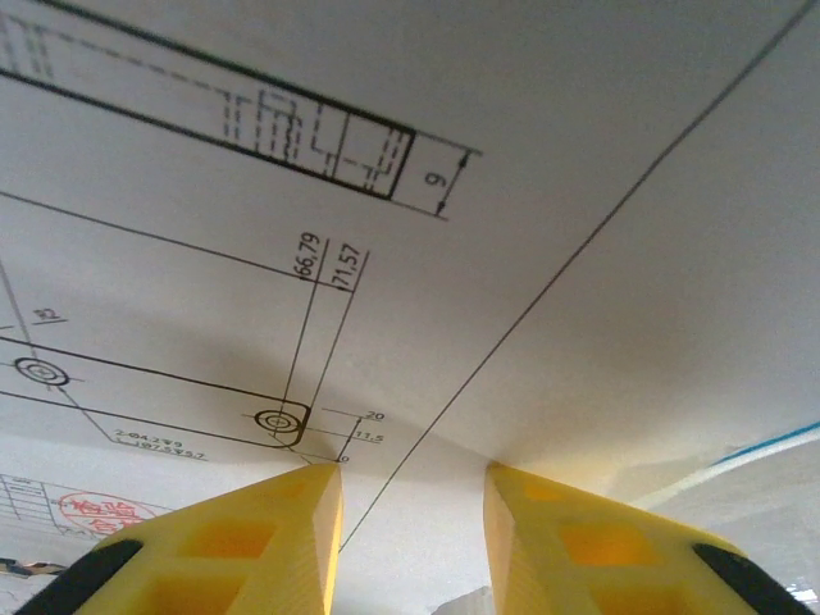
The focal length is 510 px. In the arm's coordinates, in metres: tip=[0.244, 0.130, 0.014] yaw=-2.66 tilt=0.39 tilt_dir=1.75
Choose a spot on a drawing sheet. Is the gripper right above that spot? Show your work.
Drawing sheet: at (513, 155)
Going straight down, the gripper lands at: (416, 474)
Gap right in the image ≈ 0.007 m
Gap up in the image ≈ 0.068 m
Image right, in the arm's axes = (cos(yaw), sin(yaw)) = (cos(-2.66), sin(-2.66)) = (-0.886, -0.463)
Image up, in the arm's axes = (-sin(yaw), cos(yaw)) = (0.463, -0.886)
Move = gap right × image right + gap up × image up = 0.007 × (-0.886, -0.463) + 0.068 × (0.463, -0.886) = (0.025, -0.063) m
Goal = tip + move = (0.244, 0.130) + (0.025, -0.063) = (0.269, 0.067) m
Distance to move = √(0.025² + (-0.063)²) = 0.068 m
Lined up (within 0.02 m)? 0.068 ≥ 0.02, so no
